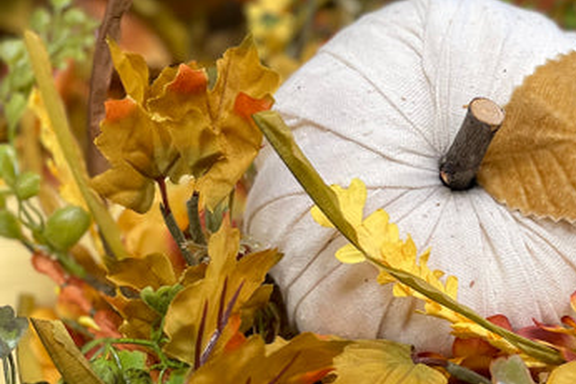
The camera depth at the white fabric pumpkin is 489 millimeters.
The estimated distance from the white fabric pumpkin at (398, 162) to the green leaf at (350, 235) is 45 millimeters.
As the crow flies, the spot at (363, 135) to the spot at (420, 49) is 38 millimeters.
The z-distance from the camera to the green leaf at (350, 235) is 451 millimeters.
Of the spot at (230, 363) and the spot at (420, 49), the more remote from the camera is the spot at (420, 49).
